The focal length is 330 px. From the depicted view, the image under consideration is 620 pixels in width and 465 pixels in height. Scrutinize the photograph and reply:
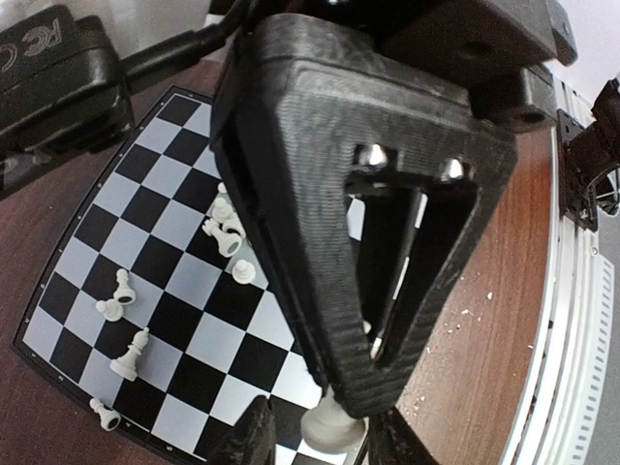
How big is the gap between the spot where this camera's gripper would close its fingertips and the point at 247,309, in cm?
13.1

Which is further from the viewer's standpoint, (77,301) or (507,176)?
(77,301)

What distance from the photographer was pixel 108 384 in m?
0.180

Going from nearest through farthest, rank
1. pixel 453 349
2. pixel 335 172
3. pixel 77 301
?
pixel 335 172
pixel 77 301
pixel 453 349

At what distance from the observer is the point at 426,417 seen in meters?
0.221

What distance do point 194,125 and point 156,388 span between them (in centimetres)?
21.2

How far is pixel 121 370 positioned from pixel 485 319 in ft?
0.936

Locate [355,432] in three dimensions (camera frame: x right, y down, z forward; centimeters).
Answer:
(1.1, 5.5, 8.3)

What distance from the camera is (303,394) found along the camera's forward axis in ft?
0.659

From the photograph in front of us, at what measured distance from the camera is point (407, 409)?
0.222m

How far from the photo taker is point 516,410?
232mm

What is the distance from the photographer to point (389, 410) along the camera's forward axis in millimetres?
80

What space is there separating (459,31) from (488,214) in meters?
0.047

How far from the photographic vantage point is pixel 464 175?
0.218 feet

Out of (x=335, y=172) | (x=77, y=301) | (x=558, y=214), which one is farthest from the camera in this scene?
(x=558, y=214)

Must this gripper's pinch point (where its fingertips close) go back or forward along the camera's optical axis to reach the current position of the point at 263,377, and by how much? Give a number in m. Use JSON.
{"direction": "forward", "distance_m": 0.108}

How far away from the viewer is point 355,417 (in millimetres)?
76

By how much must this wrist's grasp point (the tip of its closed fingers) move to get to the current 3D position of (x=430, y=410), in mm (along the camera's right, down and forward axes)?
(87, 79, 131)

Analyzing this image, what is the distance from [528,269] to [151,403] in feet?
1.139

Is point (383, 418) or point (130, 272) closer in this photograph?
point (383, 418)

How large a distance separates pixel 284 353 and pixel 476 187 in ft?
0.572

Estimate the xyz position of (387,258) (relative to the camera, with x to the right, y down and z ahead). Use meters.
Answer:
(0.021, 0.005, 0.095)

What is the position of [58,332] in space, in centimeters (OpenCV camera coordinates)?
(-19.4, 6.8, 18.4)

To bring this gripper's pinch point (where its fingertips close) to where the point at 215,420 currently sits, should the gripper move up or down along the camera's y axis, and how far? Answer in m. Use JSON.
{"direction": "down", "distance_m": 0.065}

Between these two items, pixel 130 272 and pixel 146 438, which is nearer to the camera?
pixel 146 438

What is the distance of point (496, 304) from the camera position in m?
0.263

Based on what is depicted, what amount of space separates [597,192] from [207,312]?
1.580 feet
